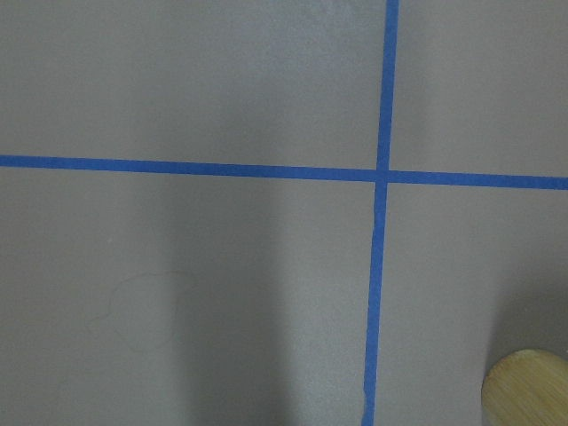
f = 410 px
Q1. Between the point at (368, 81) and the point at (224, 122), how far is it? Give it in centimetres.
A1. 12.3 cm.

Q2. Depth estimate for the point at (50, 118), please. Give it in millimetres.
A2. 351 mm.

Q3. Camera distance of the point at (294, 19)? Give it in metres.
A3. 0.334 m.

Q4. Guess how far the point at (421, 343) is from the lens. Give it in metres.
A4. 0.339 m.

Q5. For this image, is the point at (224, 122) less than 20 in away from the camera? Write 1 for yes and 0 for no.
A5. 1

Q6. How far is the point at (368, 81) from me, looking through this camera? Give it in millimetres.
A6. 332 mm.

